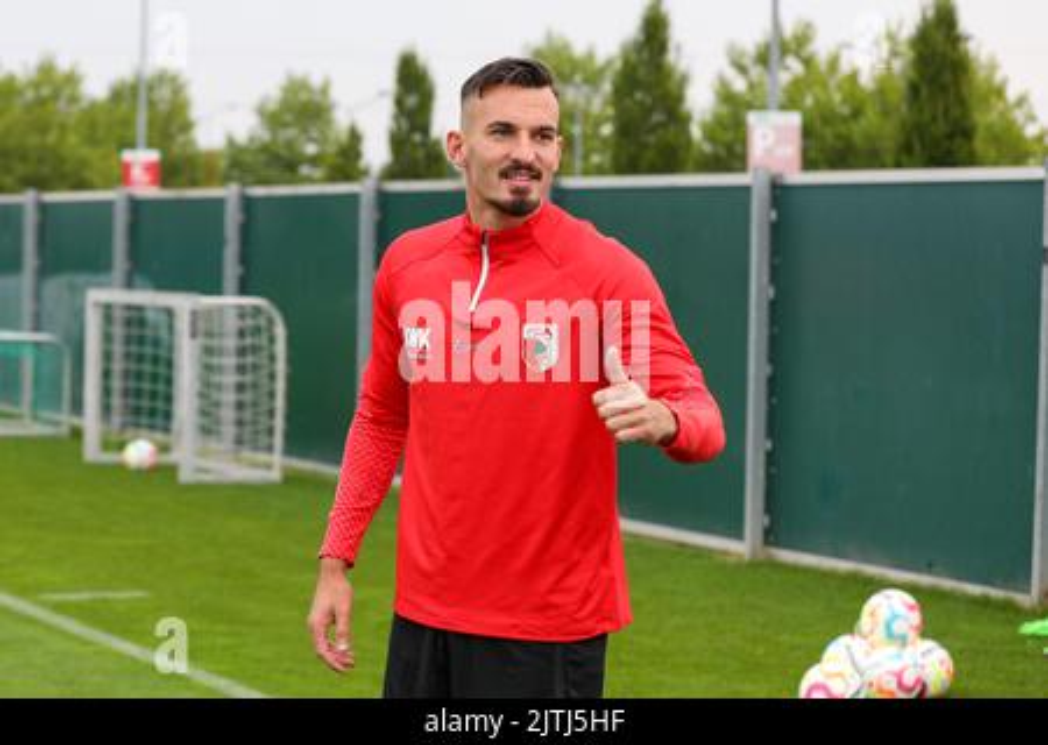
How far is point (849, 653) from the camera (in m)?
10.16
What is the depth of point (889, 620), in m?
10.29
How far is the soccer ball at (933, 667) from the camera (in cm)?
1021.9
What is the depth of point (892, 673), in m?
10.09
